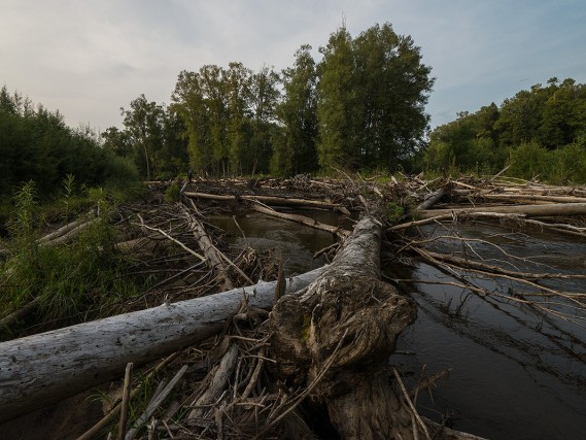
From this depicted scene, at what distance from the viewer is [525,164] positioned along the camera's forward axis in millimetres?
15600

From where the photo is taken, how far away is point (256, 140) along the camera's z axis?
34.1 meters

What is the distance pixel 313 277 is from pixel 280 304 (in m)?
1.45

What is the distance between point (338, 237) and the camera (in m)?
6.96

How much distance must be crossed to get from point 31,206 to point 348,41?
28.0 metres

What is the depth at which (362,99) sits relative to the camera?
24905mm

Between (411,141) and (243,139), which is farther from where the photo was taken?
(243,139)

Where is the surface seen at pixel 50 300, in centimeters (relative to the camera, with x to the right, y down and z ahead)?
(-274, 91, 318)

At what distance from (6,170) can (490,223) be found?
14.8 meters

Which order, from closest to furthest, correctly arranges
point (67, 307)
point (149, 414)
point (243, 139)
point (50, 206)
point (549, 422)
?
point (149, 414) → point (549, 422) → point (67, 307) → point (50, 206) → point (243, 139)

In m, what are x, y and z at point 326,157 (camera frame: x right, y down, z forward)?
(2.98, -5.60, 26.35)

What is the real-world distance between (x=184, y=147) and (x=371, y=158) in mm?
33113

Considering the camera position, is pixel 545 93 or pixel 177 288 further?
pixel 545 93

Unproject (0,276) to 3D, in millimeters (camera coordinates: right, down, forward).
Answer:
(-3303, 639, 3154)

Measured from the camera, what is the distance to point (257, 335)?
2.34 meters

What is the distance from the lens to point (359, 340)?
1.69 m

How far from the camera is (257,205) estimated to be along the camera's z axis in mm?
10754

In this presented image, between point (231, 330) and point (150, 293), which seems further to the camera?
point (150, 293)

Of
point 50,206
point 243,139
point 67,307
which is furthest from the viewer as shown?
point 243,139

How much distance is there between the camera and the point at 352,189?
1009 centimetres

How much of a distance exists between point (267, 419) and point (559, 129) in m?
56.6

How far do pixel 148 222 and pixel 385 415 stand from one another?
6417 millimetres

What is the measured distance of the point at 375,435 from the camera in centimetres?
159
